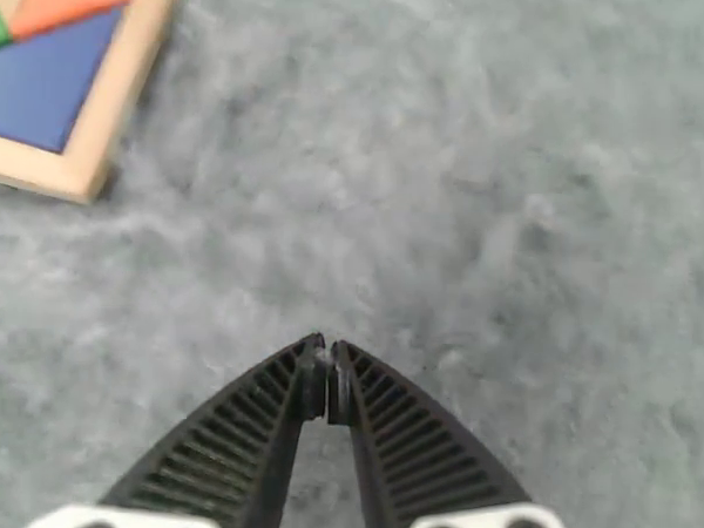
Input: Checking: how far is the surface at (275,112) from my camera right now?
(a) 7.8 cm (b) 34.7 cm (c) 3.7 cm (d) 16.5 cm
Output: d
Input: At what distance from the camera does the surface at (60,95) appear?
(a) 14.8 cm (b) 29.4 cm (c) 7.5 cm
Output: a
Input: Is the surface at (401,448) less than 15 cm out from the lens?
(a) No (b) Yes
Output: b
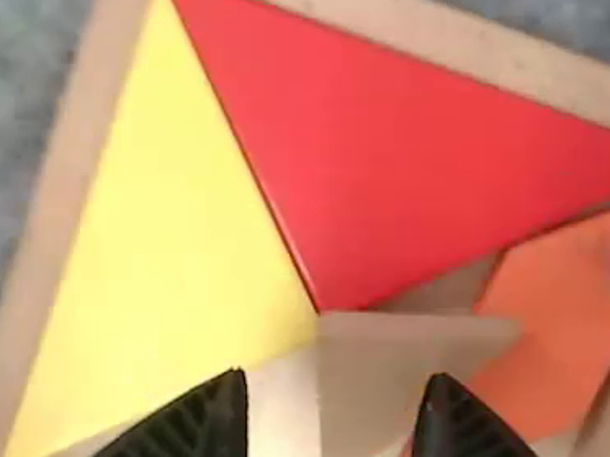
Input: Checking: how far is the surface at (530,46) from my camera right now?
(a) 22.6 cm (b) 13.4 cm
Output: b
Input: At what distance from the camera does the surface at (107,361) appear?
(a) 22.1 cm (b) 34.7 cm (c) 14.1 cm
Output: c
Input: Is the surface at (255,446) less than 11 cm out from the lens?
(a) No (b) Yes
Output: a
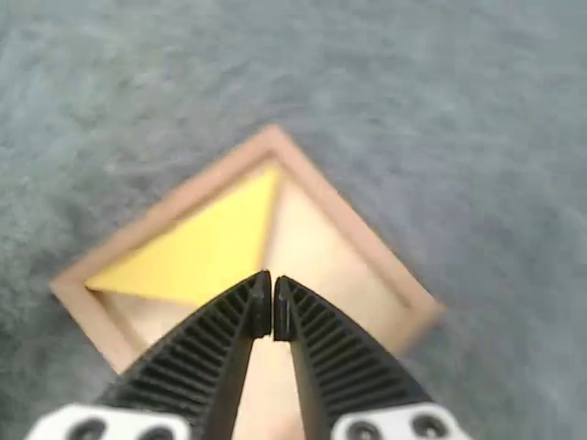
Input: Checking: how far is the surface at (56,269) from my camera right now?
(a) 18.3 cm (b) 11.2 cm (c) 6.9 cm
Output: a
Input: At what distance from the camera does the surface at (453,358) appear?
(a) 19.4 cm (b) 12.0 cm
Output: a
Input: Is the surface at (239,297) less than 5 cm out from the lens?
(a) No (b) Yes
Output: a
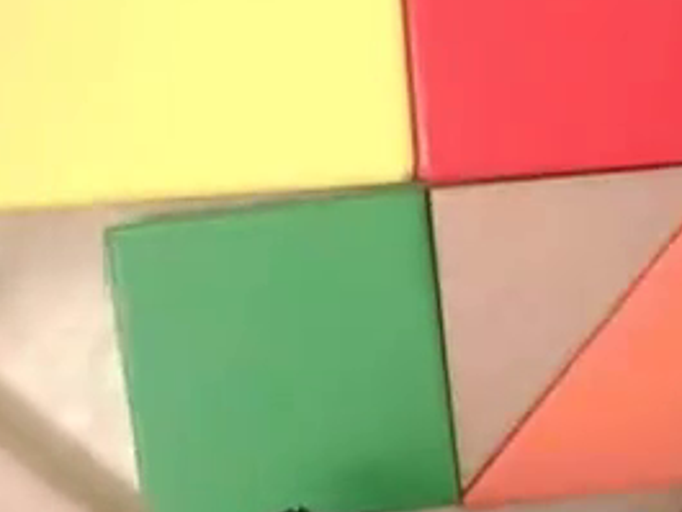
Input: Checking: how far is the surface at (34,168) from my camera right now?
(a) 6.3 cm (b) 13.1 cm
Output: b
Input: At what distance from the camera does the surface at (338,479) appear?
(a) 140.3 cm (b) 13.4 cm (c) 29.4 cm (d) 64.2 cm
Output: b
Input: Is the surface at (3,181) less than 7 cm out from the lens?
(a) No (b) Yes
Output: a
